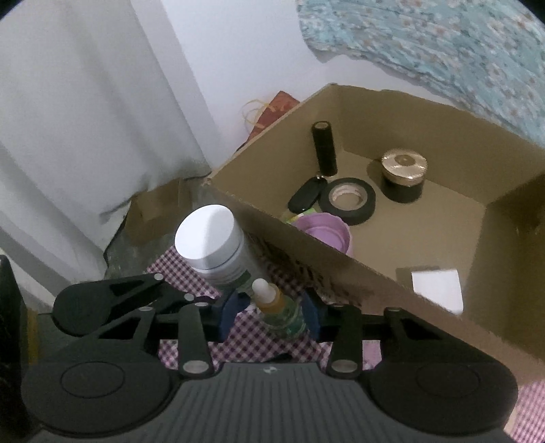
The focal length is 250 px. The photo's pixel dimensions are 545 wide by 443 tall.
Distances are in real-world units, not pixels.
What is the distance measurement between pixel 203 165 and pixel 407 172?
3.356 ft

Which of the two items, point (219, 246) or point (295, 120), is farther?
point (295, 120)

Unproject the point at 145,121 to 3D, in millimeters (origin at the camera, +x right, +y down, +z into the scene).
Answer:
(-505, -444, 862)

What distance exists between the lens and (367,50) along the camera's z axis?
2.260 ft

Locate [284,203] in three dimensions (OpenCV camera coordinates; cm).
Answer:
(1.5, -3.5, 30.2)

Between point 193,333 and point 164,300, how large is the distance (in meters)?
0.10

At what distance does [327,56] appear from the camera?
2.728 feet

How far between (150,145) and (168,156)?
0.10 meters

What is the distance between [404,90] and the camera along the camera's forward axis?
720 millimetres

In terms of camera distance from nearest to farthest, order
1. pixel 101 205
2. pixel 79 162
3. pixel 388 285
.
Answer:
1. pixel 388 285
2. pixel 79 162
3. pixel 101 205

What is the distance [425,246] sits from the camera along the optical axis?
0.768 feet

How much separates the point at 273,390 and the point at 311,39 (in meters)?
1.07

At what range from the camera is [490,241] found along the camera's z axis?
0.681 ft

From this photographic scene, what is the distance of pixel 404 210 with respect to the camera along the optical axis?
0.875ft

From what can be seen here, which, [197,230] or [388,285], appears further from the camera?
[197,230]

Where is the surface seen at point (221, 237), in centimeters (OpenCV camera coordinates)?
(-3.6, 0.3, 18.3)

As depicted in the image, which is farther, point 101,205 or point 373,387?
point 101,205

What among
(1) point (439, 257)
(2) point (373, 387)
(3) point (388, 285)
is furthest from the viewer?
(1) point (439, 257)

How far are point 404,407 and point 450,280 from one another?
18.7 cm

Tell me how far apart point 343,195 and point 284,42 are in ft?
2.55

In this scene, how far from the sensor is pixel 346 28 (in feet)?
2.19

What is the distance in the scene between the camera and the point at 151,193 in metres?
1.01

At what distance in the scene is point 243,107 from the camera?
0.77 meters
